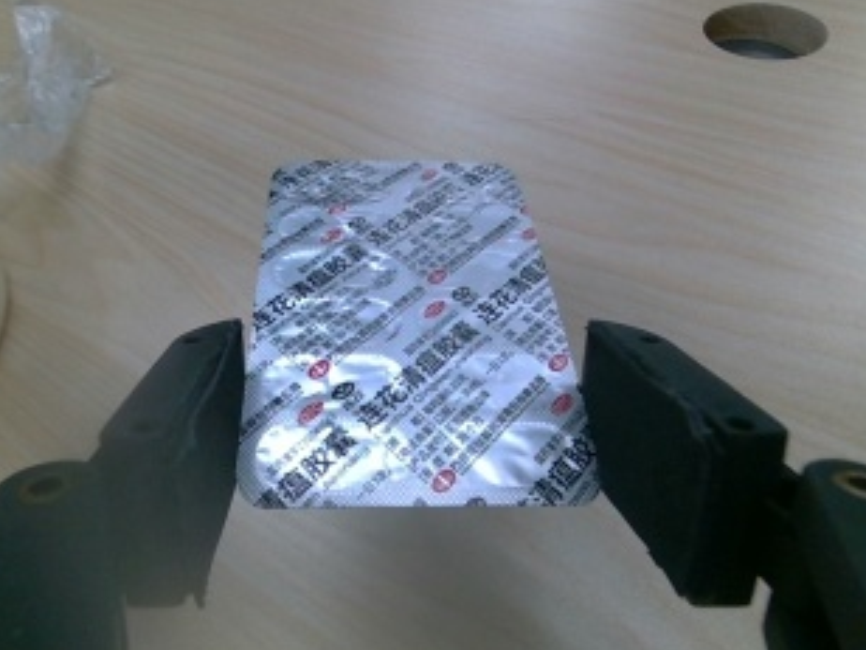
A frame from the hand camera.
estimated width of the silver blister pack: 4.9 centimetres
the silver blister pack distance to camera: 8.7 centimetres
